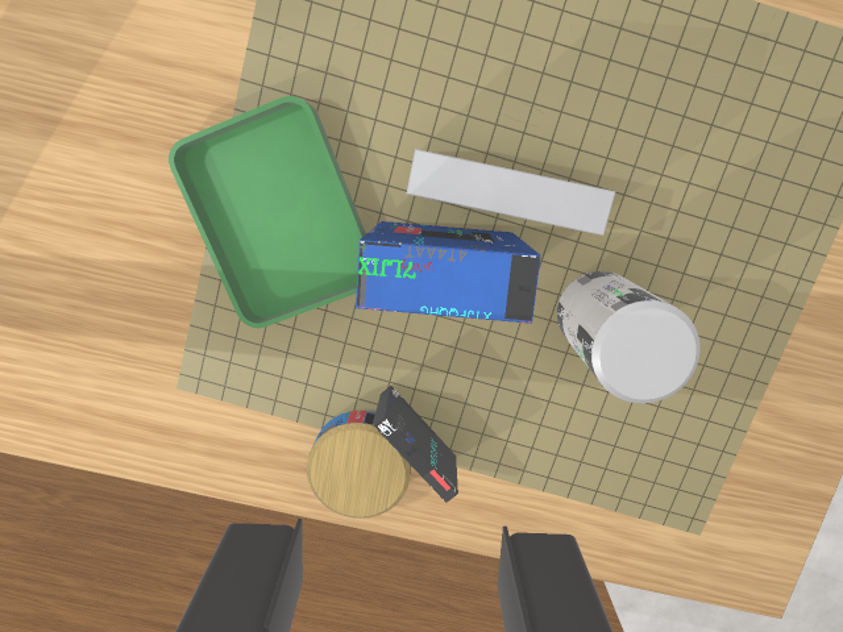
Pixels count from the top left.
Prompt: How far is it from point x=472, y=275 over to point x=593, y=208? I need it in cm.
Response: 12.0

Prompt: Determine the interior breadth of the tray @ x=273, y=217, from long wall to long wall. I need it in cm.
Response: 10.7

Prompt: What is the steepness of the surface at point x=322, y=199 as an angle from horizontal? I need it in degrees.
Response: 0

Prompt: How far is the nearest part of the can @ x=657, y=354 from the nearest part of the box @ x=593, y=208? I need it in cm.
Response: 3.5

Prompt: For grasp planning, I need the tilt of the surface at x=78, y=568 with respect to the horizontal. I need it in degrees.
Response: 90

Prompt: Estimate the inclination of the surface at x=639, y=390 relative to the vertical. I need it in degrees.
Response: 90

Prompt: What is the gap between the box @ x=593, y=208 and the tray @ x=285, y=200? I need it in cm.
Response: 4.5

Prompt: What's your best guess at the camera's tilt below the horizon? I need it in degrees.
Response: 77

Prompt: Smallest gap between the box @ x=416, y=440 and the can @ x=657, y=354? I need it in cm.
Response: 13.6

